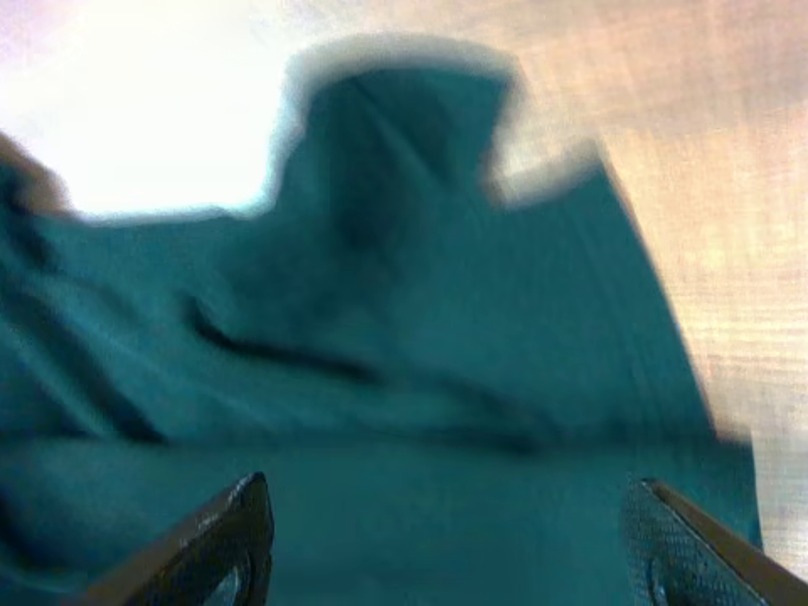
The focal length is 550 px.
Euclidean distance to the cloth near (394,344) from fingertips	12.0 cm
